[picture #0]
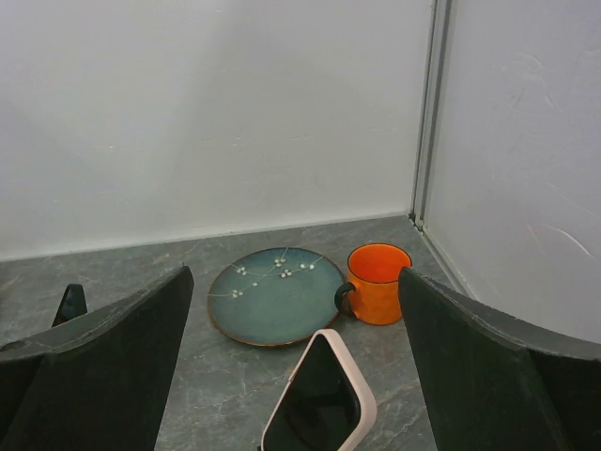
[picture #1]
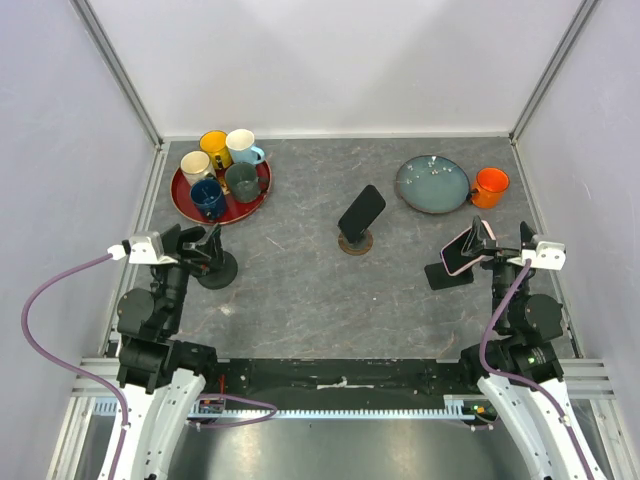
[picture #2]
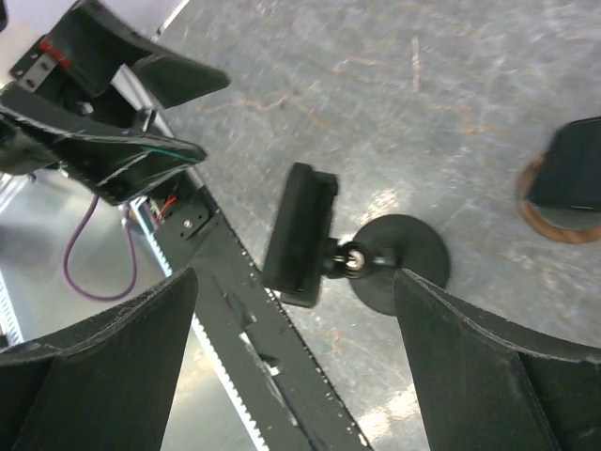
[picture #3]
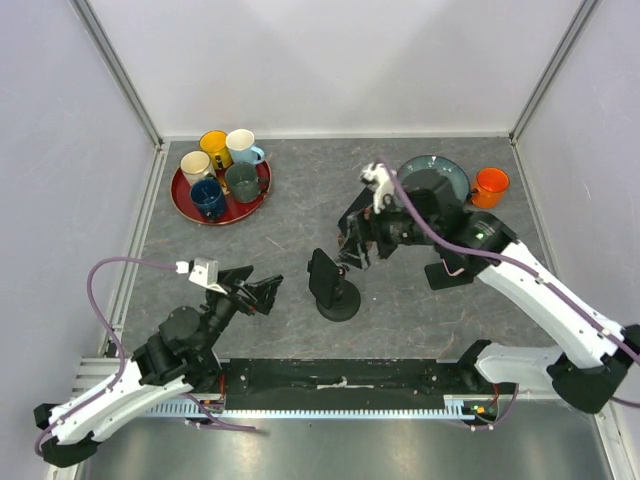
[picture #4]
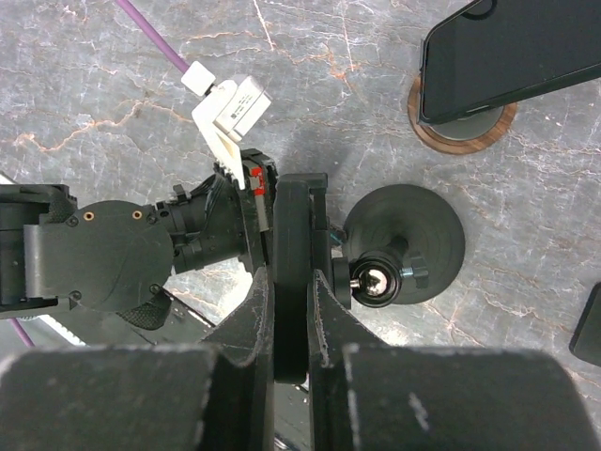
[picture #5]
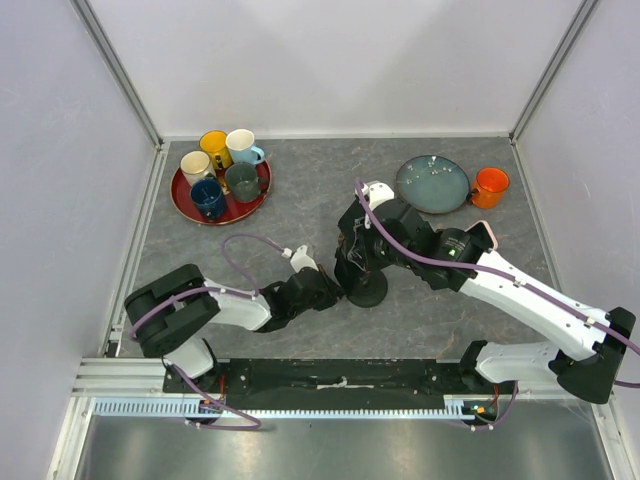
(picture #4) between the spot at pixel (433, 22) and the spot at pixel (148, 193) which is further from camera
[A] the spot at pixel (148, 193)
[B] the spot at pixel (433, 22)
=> [A] the spot at pixel (148, 193)
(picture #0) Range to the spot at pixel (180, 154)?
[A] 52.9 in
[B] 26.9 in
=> [B] 26.9 in
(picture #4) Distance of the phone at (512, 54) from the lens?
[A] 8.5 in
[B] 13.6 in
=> [A] 8.5 in
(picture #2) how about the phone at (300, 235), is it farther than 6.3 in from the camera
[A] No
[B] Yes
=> [B] Yes
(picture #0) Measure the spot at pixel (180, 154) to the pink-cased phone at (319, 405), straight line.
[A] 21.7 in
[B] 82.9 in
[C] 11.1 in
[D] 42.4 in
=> [A] 21.7 in
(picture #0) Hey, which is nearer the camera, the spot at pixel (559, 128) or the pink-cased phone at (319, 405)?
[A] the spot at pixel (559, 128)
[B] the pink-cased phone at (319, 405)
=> [B] the pink-cased phone at (319, 405)
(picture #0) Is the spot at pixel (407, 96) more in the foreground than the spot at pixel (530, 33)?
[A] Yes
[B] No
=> [B] No
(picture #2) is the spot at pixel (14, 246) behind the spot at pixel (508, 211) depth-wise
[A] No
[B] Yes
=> [B] Yes
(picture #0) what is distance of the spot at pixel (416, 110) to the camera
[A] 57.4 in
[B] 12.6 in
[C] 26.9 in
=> [C] 26.9 in
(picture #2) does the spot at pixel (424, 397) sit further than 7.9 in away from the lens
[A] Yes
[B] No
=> [B] No
